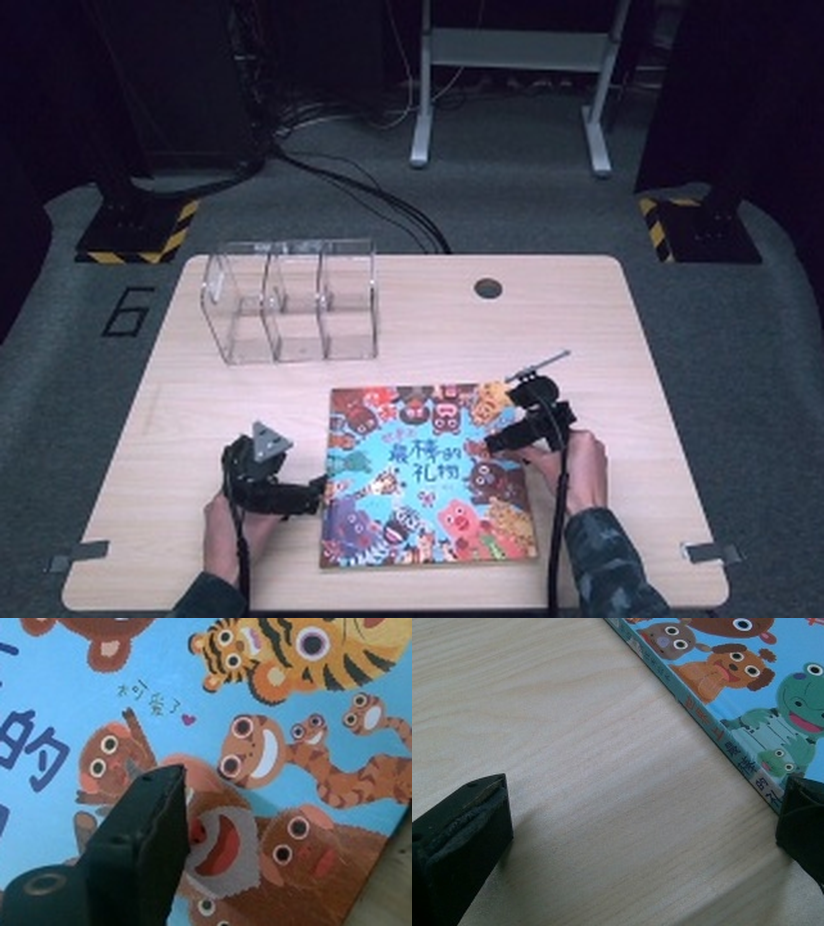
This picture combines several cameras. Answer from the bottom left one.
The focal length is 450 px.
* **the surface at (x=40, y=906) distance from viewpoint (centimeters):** 6
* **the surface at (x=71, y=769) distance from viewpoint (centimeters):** 13
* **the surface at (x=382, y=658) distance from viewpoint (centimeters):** 9
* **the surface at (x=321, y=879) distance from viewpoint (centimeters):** 9
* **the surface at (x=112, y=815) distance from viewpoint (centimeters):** 8
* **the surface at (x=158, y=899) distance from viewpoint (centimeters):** 8
